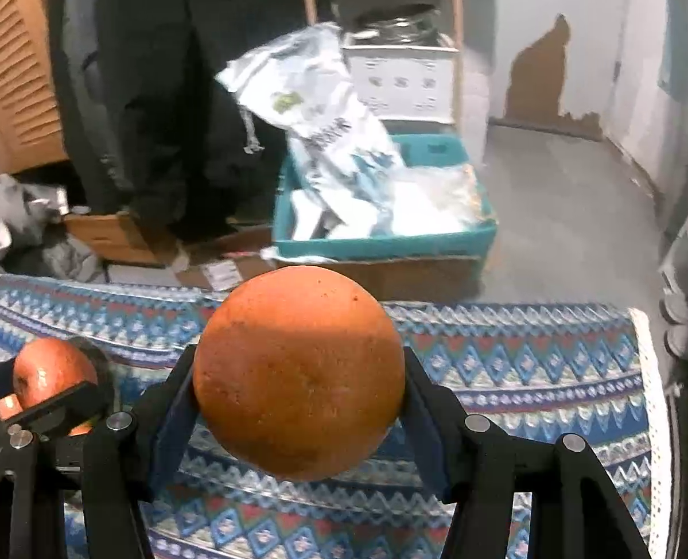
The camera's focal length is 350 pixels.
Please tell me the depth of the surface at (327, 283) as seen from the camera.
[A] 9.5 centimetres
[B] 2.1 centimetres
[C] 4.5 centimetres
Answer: A
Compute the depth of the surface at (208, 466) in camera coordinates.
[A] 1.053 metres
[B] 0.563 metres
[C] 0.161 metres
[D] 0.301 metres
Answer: D
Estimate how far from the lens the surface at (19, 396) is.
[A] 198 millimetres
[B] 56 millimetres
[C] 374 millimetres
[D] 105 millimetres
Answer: D
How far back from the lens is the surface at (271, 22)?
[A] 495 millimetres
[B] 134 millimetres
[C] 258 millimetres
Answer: A
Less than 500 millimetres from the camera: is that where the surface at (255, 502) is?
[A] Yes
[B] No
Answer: A
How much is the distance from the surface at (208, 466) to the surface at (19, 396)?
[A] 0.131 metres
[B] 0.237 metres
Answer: B
